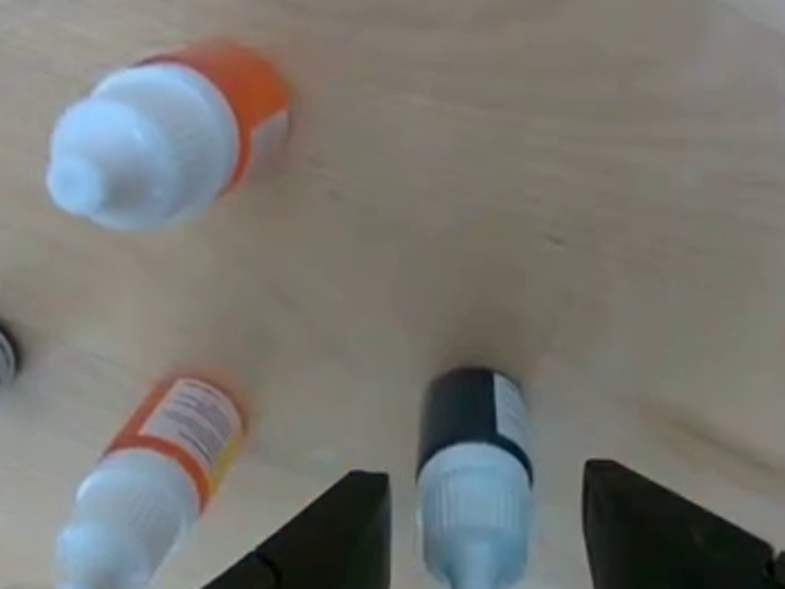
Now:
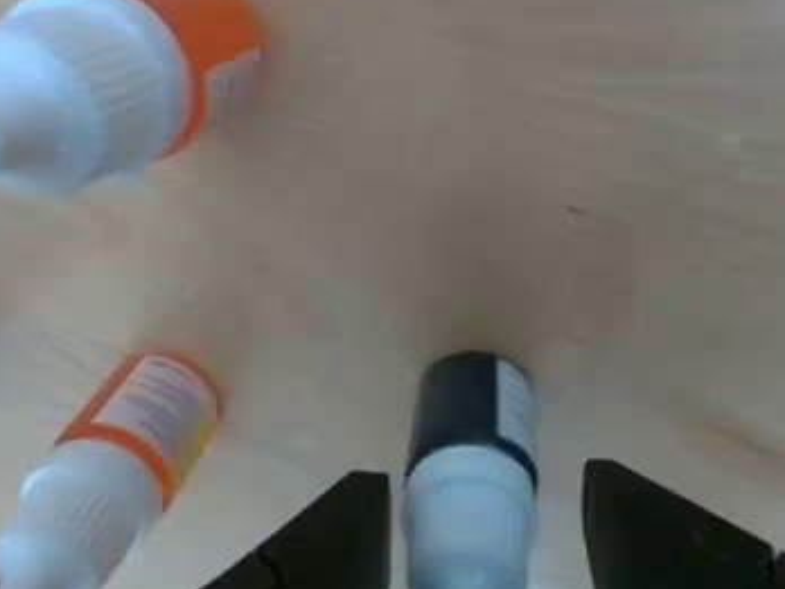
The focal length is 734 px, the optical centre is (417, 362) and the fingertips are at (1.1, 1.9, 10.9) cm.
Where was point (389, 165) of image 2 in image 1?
[396, 206]
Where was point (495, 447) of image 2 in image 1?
[495, 445]
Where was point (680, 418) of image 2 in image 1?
[653, 419]
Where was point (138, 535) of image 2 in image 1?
[180, 533]
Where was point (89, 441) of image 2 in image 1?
[136, 449]
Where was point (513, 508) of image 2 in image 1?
[512, 494]
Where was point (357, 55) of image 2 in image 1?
[370, 112]
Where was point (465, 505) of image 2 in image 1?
[472, 489]
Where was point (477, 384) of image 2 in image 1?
[477, 392]
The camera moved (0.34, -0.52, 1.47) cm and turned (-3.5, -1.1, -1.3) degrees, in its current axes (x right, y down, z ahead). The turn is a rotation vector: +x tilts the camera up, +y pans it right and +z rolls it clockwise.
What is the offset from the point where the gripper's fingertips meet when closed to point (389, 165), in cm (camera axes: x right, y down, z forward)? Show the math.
Match in image 1: (396, 206)
Lens distortion: small
Without the rotation = (396, 206) rotated by (3.5, 1.1, 1.3) degrees = (414, 158)
Disparity in x = 414 - 389 = 25 px
Pixels from centre = 414 - 417 = -3 px
Depth = (focal length × move right - pixels from centre × move ahead) / disparity = (734 × 0.34 - (-3) × 1.47) / 25 = (249.56 - (-4.41)) / 25 = 253.97 / 25 = 10.2 cm
Right of the camera = (x - centre x) × depth / focal length = (389 - 417) × 10.2 / 734 = -0.4 cm
Down from the camera = (y - centre y) × depth / focal length = (165 - 362) × 10.2 / 734 = -2.7 cm
Offset = (right, down, depth) - fingertips = (-0.4, -2.7, 10.2) - (1.1, 1.9, 10.9) = (-1.5, -4.6, -0.7) cm
Between the fingers? no
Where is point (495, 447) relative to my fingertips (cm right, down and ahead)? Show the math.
Match in image 1: (495, 445)
Lens distortion: small
Without the rotation = (495, 445) rotated by (3.5, 1.1, 1.3) degrees = (507, 402)
Disparity in y = 402 - 447 = -45 px
Pixels from centre = 402 - 362 = 40 px
Depth = (focal length × move down - pixels from centre × move ahead) / disparity = (734 × (-0.52) - 40 × 1.47) / (-45) = (-381.68 - 58.8) / (-45) = -440.48 / (-45) = 9.8 cm
Right of the camera = (x - centre x) × depth / focal length = (495 - 417) × 9.8 / 734 = 1.0 cm
Down from the camera = (y - centre y) × depth / focal length = (447 - 362) × 9.8 / 734 = 1.1 cm
Offset = (right, down, depth) - fingertips = (1.0, 1.1, 9.8) - (1.1, 1.9, 10.9) = (-0.1, -0.8, -1.1) cm
Between the fingers? maybe
